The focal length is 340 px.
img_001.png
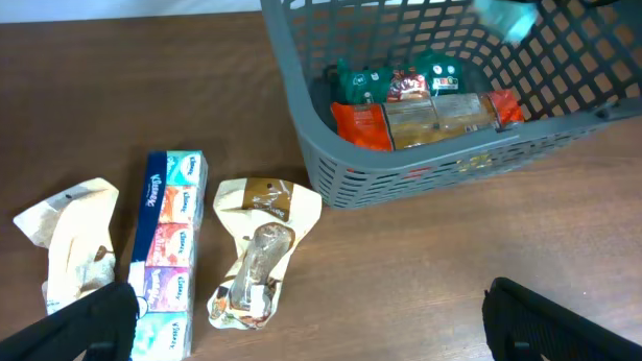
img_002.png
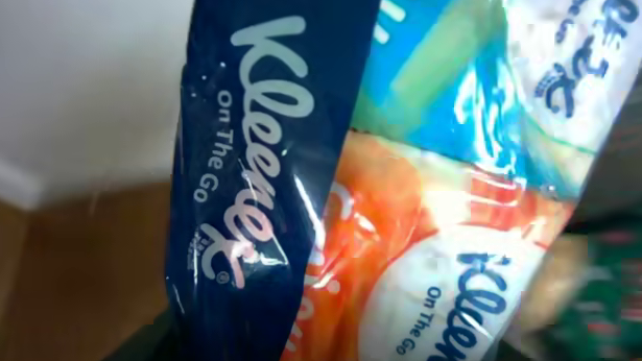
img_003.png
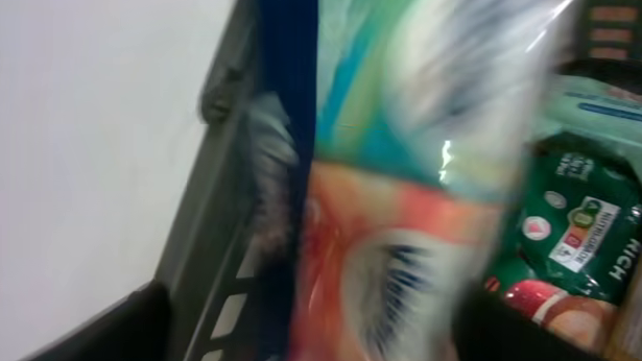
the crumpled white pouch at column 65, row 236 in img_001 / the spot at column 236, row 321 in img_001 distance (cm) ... 23.9
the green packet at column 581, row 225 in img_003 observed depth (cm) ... 19.8
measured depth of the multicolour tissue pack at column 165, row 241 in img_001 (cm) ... 42.7
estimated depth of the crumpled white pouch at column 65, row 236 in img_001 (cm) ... 41.7
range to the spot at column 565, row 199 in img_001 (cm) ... 57.0
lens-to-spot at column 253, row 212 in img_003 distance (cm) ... 15.8
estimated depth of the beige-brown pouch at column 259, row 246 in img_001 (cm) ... 44.9
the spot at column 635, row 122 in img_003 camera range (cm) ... 19.7
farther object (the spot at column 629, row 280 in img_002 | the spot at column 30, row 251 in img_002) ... spot at column 30, row 251 in img_002
